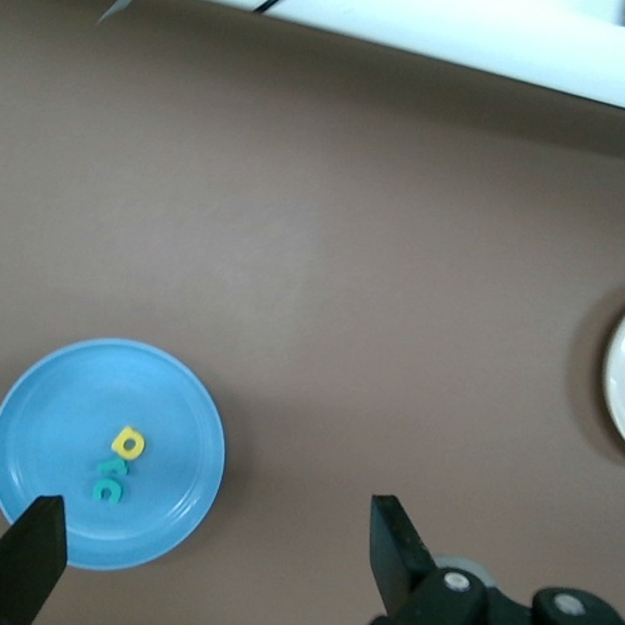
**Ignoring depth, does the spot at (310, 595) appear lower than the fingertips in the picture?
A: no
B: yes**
B

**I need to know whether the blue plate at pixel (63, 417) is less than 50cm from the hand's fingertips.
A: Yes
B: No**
A

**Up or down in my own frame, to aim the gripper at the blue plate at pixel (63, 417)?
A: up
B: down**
B

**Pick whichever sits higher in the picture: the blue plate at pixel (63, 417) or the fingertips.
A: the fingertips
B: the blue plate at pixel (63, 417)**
B

